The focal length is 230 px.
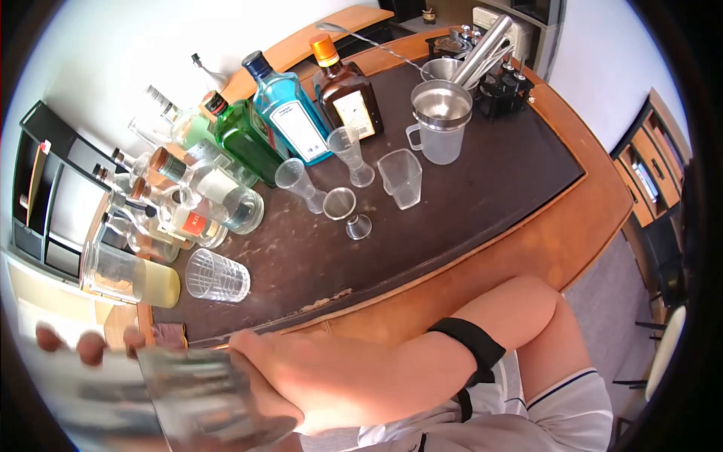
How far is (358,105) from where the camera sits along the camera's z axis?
334 millimetres

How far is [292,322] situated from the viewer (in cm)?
33.0

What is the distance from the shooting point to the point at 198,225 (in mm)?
378

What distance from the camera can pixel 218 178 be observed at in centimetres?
46.6

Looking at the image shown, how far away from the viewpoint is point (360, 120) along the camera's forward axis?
36.2cm

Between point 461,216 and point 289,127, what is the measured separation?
0.977ft

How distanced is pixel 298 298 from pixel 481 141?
40.8 centimetres

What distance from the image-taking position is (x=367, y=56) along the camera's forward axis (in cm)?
49.7

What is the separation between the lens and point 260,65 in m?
0.249

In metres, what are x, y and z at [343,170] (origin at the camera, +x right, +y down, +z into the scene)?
(-0.006, -0.083, 0.413)

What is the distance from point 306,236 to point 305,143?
0.524 ft

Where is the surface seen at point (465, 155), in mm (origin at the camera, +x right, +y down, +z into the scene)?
(200, -105, 343)

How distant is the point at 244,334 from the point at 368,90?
0.347m

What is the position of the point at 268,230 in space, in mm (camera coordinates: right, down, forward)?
(-146, 25, 416)

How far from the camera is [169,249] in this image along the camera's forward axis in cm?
47.2

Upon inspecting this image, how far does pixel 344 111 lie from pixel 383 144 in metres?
0.104

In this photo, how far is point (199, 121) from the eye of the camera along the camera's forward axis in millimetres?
310
